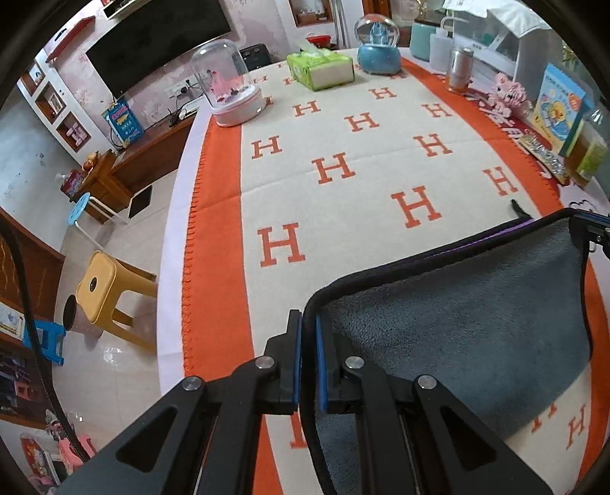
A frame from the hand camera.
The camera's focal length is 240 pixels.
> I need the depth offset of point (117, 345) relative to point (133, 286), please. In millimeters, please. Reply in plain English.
The additional distance from the camera to point (117, 345), beyond point (133, 286), is 259 millimeters.
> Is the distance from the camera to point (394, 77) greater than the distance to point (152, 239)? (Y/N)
N.
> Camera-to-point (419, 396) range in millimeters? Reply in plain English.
In this image, the depth of point (419, 396) is roughly 57 millimeters.
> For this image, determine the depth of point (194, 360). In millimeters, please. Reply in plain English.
The image puts point (194, 360) at a depth of 201 millimeters.
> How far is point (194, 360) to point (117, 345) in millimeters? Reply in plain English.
In the real scene, point (194, 360) and point (117, 345) are separated by 1482 millimeters, point to point.
